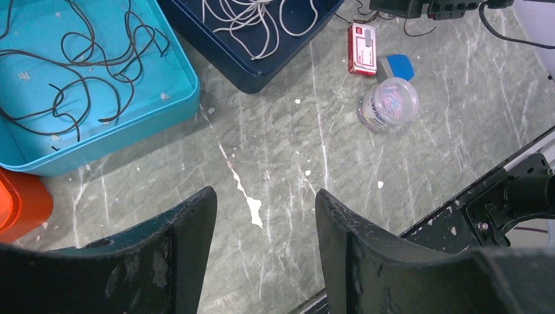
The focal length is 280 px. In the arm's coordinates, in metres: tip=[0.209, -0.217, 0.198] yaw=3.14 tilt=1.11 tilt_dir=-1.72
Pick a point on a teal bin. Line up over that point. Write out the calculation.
Teal bin: at (56, 17)
Going straight down, the gripper lands at: (225, 204)
Offset right in the picture ≈ -0.195 m
Offset up in the picture ≈ 0.198 m
Picture right, in the arm's axes = (cos(yaw), sin(yaw)) = (cos(3.14), sin(3.14)) = (-1.000, 0.002)
Picture up, in the arm's axes = (-sin(yaw), cos(yaw)) = (-0.002, -1.000)
Move = offset right * picture right + offset up * picture up = -0.195 * (-1.000, 0.002) + 0.198 * (-0.002, -1.000) = (0.195, -0.198) m
Goal = tip + move = (0.209, -0.217) + (0.195, -0.198) = (0.404, -0.415) m
Distance to move = sqrt(0.195^2 + (-0.198)^2) = 0.278 m
Already lined up (within 0.02 m)? 0.278 >= 0.02, so no
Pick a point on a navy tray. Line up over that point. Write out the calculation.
Navy tray: at (249, 73)
Going straight down, the gripper lands at: (225, 204)
Offset right in the picture ≈ 0.013 m
Offset up in the picture ≈ 0.139 m
Picture right, in the arm's axes = (cos(yaw), sin(yaw)) = (cos(3.14), sin(3.14)) = (-1.000, 0.002)
Picture up, in the arm's axes = (-sin(yaw), cos(yaw)) = (-0.002, -1.000)
Move = offset right * picture right + offset up * picture up = 0.013 * (-1.000, 0.002) + 0.139 * (-0.002, -1.000) = (-0.013, -0.139) m
Goal = tip + move = (0.209, -0.217) + (-0.013, -0.139) = (0.196, -0.356) m
Distance to move = sqrt((-0.013)^2 + (-0.139)^2) = 0.140 m
Already lined up (within 0.02 m)? 0.140 >= 0.02, so no
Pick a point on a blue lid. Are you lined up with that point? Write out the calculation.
Blue lid: at (399, 62)
Going straight down, the gripper lands at: (225, 204)
Offset right in the picture ≈ 0.233 m
Offset up in the picture ≈ 0.204 m
Picture right, in the arm's axes = (cos(yaw), sin(yaw)) = (cos(3.14), sin(3.14)) = (-1.000, 0.002)
Picture up, in the arm's axes = (-sin(yaw), cos(yaw)) = (-0.002, -1.000)
Move = offset right * picture right + offset up * picture up = 0.233 * (-1.000, 0.002) + 0.204 * (-0.002, -1.000) = (-0.233, -0.204) m
Goal = tip + move = (0.209, -0.217) + (-0.233, -0.204) = (-0.024, -0.421) m
Distance to move = sqrt((-0.233)^2 + (-0.204)^2) = 0.310 m
Lined up (within 0.02 m)? 0.310 >= 0.02, so no
